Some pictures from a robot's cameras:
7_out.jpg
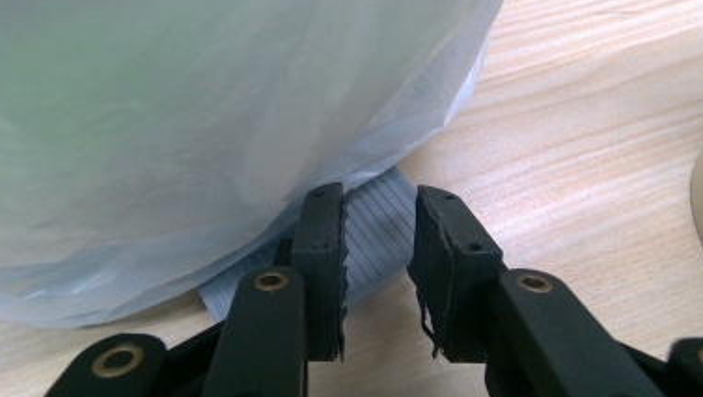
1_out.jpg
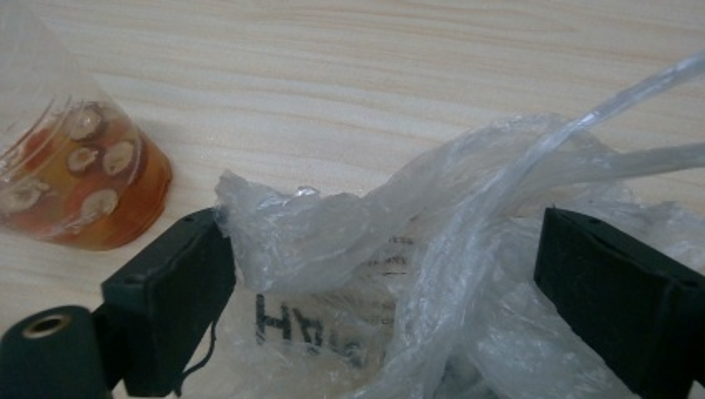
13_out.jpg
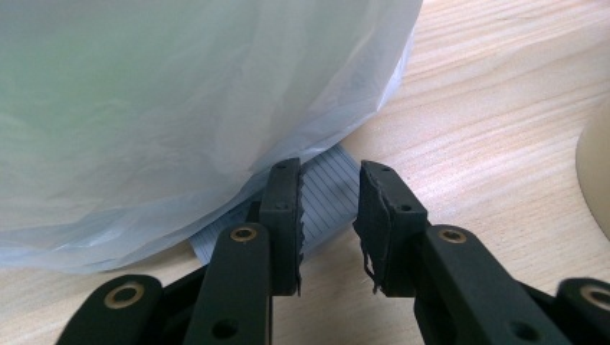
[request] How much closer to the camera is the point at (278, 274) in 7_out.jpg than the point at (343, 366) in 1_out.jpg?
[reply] 2.9 cm
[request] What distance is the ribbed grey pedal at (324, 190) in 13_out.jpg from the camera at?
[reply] 11.8 cm
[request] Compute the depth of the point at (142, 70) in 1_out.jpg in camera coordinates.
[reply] 17.0 cm
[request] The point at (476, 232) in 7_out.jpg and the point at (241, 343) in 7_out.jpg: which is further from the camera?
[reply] the point at (476, 232) in 7_out.jpg
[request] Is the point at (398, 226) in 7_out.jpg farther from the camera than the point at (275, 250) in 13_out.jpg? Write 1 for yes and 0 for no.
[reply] 1
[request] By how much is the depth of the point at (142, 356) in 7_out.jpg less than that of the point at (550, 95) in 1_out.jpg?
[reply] 9.4 cm
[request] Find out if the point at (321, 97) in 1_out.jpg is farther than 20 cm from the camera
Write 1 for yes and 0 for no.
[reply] 0
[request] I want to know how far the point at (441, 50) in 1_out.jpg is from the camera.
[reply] 15.9 cm
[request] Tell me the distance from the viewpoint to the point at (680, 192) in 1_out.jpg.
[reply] 12.5 cm
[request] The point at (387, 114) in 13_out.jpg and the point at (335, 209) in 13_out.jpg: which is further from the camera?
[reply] the point at (387, 114) in 13_out.jpg
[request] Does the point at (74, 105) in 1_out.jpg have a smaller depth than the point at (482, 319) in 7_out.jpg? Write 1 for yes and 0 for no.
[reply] 0
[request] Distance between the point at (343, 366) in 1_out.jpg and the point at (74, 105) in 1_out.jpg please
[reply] 13.4 cm
